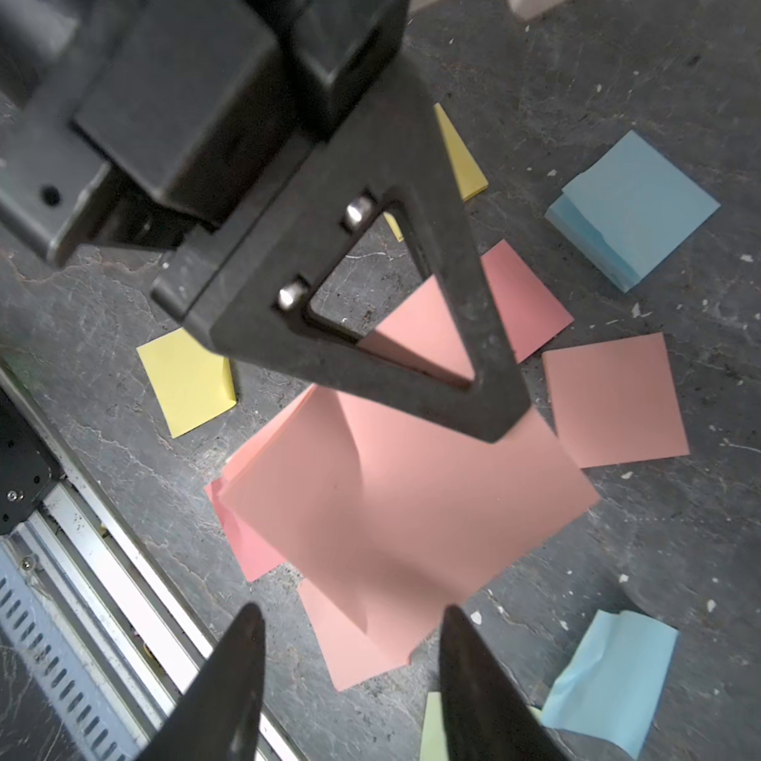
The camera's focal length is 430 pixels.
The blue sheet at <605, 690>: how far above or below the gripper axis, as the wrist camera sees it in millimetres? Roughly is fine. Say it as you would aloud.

One hundred ninety-five millimetres down

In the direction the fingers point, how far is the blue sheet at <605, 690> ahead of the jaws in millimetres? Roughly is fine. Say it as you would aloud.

Ninety-eight millimetres

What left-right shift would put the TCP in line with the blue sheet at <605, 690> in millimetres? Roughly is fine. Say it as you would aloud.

One hundred fifty-six millimetres right

